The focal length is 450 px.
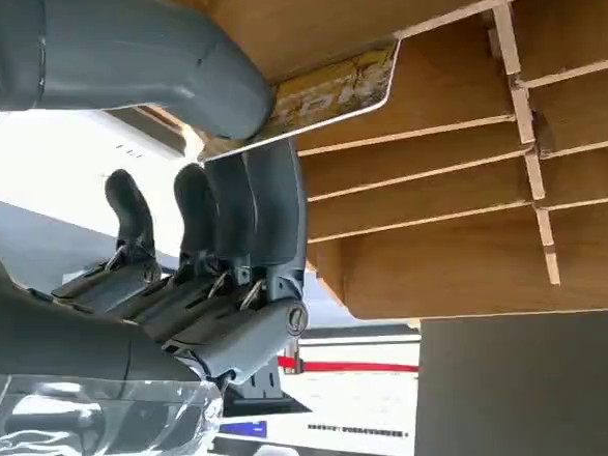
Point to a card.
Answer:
(327, 93)

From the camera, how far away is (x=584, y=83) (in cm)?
14.4

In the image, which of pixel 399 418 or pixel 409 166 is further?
pixel 399 418

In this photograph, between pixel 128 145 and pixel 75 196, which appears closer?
pixel 128 145

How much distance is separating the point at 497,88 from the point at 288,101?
6.6cm

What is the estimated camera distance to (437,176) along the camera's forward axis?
7.13 inches

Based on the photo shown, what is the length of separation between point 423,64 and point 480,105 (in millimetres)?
27

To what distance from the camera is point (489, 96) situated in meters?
0.143

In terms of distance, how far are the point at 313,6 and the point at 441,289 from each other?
0.140 metres

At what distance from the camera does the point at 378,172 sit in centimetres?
16.9

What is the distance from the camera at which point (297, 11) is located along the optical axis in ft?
0.474

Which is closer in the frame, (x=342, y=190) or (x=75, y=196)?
(x=342, y=190)

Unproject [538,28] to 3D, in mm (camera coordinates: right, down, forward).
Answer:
(65, -56, 130)

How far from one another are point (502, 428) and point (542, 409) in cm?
2.4

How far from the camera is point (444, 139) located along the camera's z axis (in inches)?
6.32

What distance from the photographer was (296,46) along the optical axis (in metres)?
0.140

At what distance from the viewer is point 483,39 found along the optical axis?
0.498 ft

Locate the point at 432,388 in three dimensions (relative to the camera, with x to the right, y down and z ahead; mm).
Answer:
(80, 101, 289)
